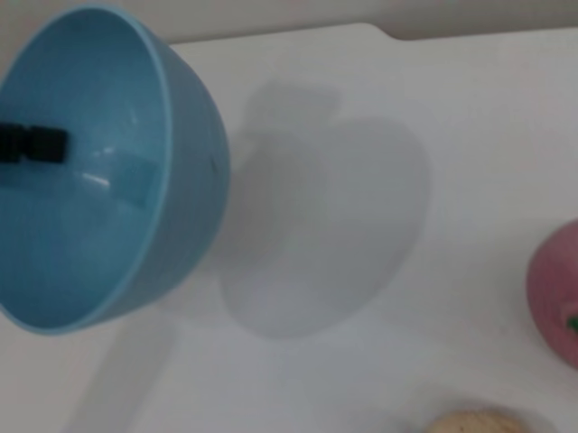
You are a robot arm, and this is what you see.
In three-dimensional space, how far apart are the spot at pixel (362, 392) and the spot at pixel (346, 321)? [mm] Approximately 39 mm.
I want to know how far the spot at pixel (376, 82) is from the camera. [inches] Approximately 14.7 in.
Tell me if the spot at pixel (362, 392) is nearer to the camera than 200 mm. No.
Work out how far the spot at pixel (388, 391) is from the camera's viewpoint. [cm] Approximately 25.4 cm.
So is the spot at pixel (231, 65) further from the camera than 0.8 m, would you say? No.
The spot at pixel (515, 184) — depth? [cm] Approximately 27.3 cm.
